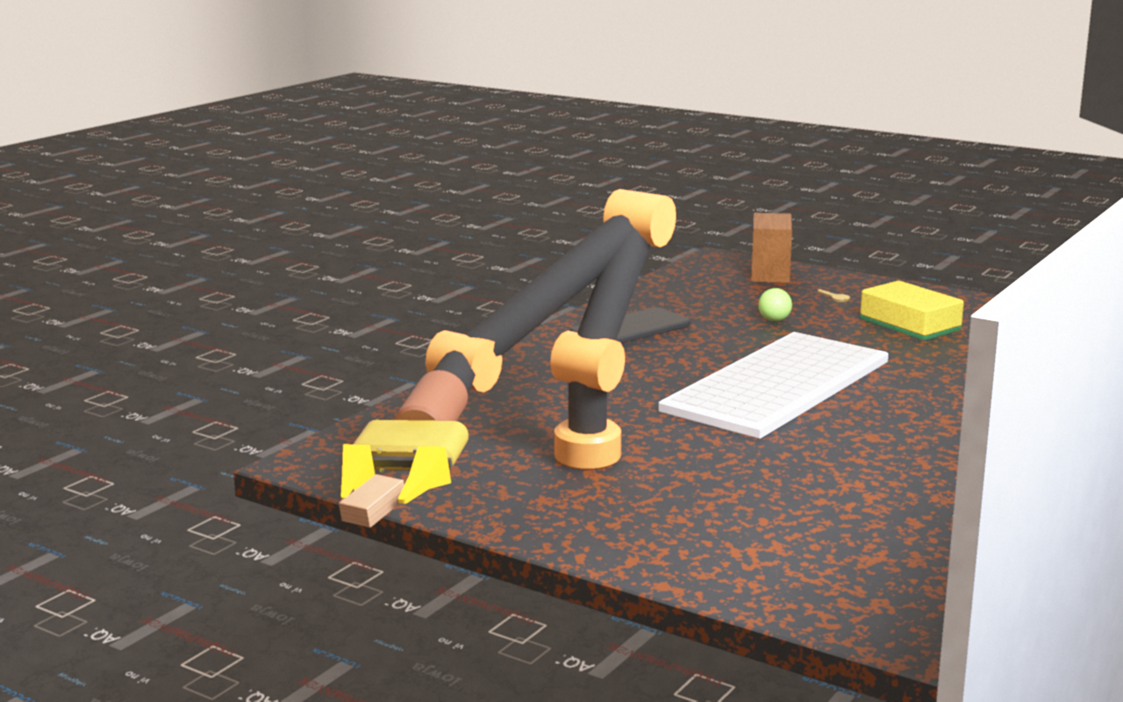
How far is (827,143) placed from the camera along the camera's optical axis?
249.07 inches

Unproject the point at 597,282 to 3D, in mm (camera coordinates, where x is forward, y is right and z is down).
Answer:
(1563, 37, -69)

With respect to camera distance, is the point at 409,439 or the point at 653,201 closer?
the point at 409,439

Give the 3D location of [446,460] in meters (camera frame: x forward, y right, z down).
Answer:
(1.335, -0.100, 0.095)

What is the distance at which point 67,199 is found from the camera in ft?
17.913

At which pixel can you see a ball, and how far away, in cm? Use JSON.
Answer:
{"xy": [775, 304], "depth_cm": 198.7}

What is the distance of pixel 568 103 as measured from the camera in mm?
7197

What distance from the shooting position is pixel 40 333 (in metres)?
4.064

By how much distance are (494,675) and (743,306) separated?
774mm

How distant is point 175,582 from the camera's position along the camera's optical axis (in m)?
2.748

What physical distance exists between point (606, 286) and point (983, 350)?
0.548 metres

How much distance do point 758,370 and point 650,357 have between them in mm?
154

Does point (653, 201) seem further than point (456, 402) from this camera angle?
Yes

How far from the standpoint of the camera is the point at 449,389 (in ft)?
4.713

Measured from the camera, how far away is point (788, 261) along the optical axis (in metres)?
2.165

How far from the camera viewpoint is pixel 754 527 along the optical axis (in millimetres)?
1435

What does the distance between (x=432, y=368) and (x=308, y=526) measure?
4.955 ft

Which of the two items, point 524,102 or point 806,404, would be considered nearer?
point 806,404
